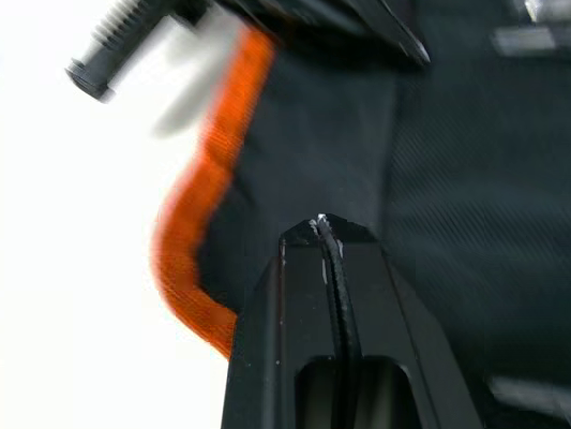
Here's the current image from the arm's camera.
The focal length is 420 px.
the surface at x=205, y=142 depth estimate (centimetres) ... 13.1
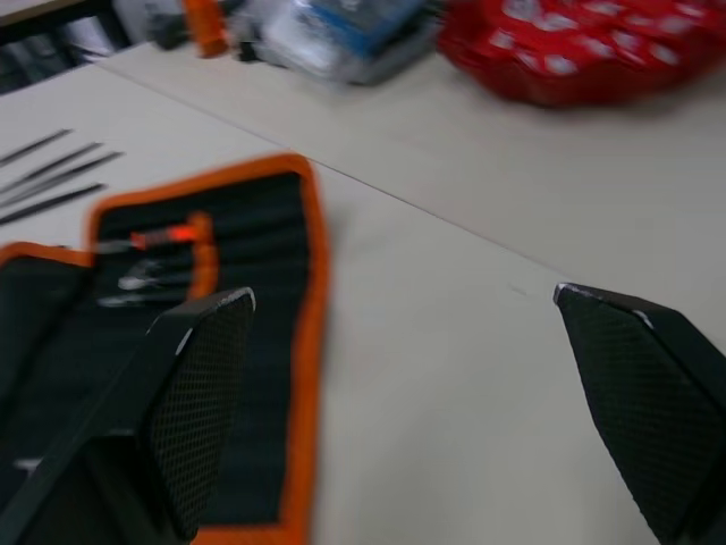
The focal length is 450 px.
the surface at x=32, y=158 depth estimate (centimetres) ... 43.3
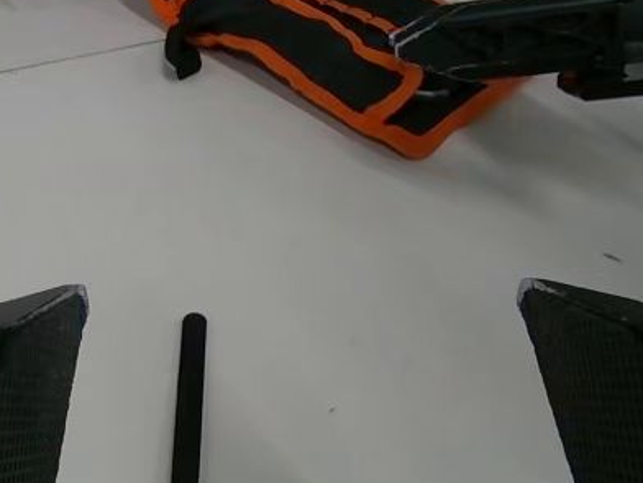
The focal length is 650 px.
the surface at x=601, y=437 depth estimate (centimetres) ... 8.5
